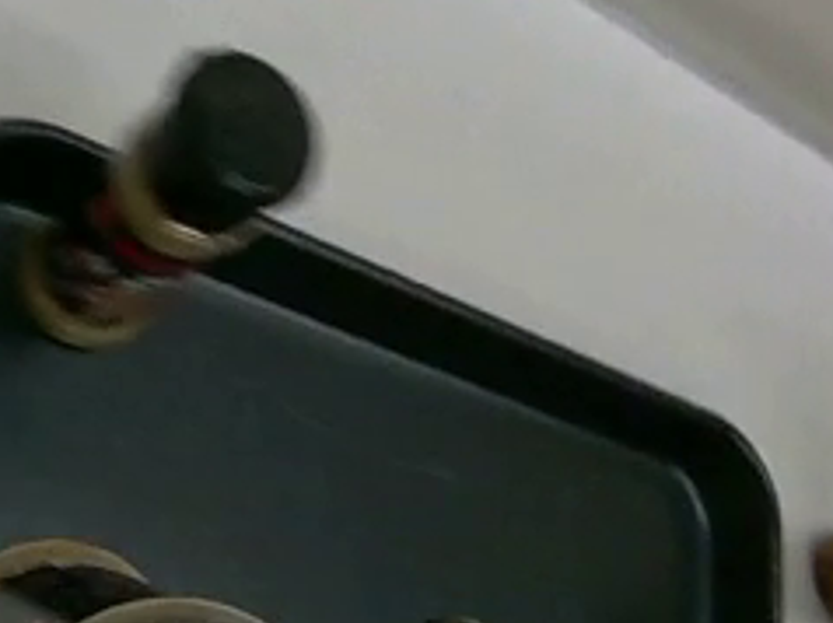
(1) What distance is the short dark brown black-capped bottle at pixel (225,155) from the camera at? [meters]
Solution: Roughly 0.319 m.
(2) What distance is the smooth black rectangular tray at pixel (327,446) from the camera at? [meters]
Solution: Roughly 0.444 m.
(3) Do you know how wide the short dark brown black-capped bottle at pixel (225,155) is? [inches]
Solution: Roughly 1.4 in.
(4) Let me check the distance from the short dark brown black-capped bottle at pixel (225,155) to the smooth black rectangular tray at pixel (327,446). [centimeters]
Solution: Roughly 14.3 cm.
